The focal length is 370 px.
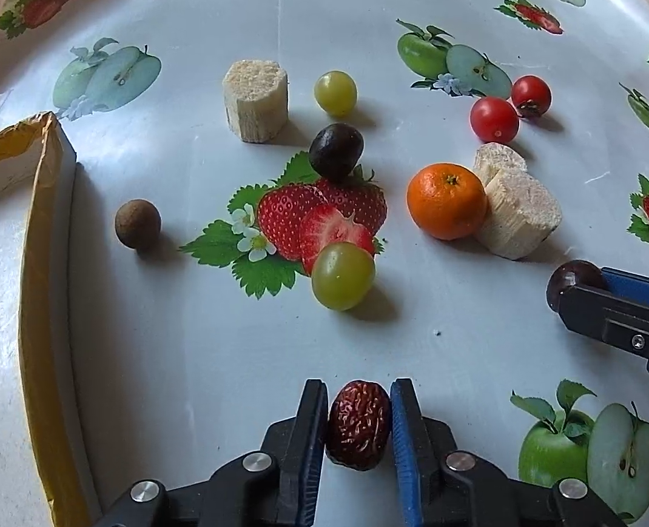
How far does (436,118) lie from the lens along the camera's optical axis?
0.688 feet

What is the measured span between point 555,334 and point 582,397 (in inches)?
1.27

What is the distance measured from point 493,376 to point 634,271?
0.122 metres

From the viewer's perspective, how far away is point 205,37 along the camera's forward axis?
218mm

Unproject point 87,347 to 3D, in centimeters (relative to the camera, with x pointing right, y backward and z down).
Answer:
(-10.3, -13.4, 3.3)

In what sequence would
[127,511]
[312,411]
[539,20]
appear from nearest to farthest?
[127,511]
[312,411]
[539,20]

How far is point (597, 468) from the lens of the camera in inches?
4.35

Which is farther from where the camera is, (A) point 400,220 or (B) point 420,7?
(B) point 420,7

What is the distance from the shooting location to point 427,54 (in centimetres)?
23.2

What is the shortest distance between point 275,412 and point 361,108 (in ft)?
0.558

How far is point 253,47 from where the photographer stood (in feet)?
0.715

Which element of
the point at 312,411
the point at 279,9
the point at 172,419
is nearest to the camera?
the point at 312,411

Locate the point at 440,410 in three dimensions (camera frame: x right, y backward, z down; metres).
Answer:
(0.043, -0.129, 0.056)

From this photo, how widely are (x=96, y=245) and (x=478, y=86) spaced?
255 millimetres

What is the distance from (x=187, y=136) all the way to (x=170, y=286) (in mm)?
90

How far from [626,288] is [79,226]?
257 mm

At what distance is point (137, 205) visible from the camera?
0.144 m

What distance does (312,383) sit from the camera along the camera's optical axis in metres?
0.114

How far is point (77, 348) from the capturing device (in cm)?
13.3

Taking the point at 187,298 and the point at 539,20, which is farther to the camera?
the point at 539,20

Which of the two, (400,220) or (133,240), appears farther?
(400,220)

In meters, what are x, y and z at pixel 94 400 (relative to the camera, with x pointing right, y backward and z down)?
(-0.095, -0.124, 0.053)

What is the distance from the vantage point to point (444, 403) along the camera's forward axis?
0.130m
